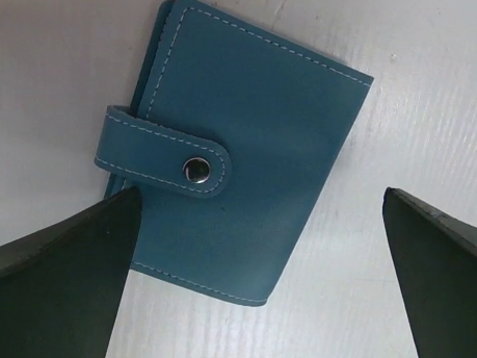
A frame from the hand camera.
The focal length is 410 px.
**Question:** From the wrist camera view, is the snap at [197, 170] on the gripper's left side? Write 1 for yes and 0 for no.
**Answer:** 1

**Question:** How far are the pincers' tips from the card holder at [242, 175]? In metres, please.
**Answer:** Around 0.012 metres.

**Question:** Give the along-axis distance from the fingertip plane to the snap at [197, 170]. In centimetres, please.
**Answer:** Around 0.7 centimetres.

